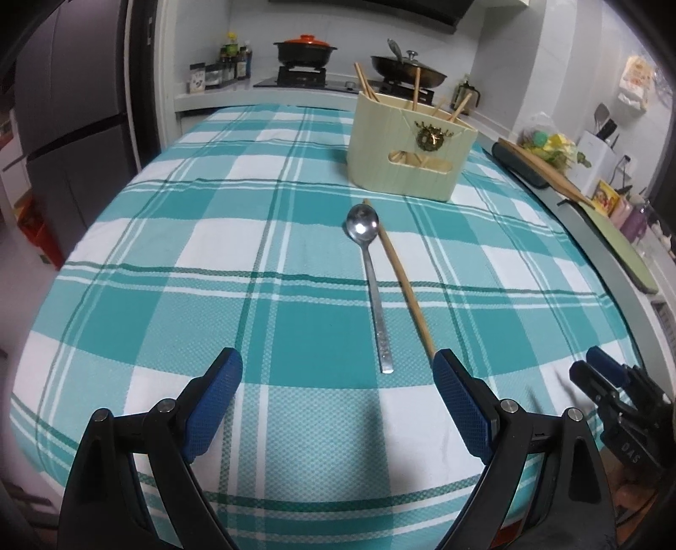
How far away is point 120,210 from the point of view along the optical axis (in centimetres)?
25.0

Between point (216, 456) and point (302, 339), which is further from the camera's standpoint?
point (302, 339)

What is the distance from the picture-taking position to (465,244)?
0.967 feet

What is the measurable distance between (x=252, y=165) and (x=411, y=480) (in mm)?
410

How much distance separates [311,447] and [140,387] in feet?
0.399

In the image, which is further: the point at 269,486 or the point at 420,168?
the point at 420,168

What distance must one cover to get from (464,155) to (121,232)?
0.454m

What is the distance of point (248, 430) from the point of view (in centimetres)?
13.1

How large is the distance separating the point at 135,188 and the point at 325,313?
1.129 feet

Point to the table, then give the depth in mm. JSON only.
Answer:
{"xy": [169, 296], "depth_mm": 184}

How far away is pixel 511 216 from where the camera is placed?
0.386 m

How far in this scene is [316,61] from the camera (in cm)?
72.5

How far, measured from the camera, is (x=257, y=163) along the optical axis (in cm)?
36.0

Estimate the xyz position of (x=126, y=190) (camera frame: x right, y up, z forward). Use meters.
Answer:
(-0.317, 0.136, 0.283)

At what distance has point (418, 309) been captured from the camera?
0.688 ft

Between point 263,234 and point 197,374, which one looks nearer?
point 197,374

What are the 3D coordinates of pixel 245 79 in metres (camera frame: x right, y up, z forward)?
(-0.412, 0.911, 0.876)

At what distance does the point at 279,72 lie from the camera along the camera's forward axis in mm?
726
